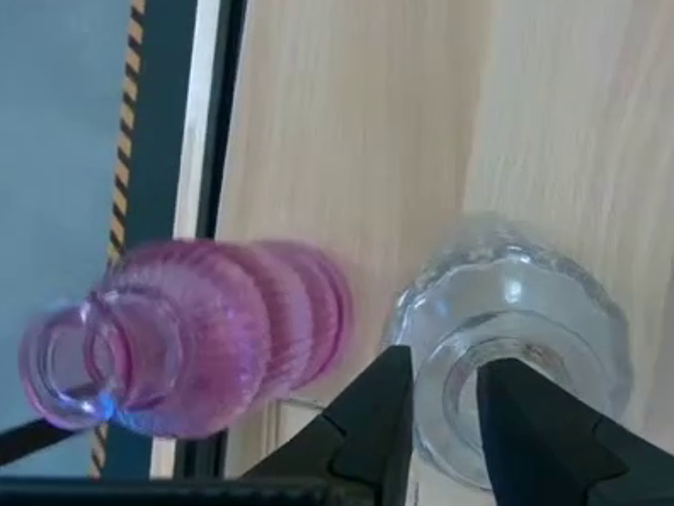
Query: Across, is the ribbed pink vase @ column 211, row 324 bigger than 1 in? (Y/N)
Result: Y.
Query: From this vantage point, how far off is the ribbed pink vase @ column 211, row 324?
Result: Approximately 5.9 in.
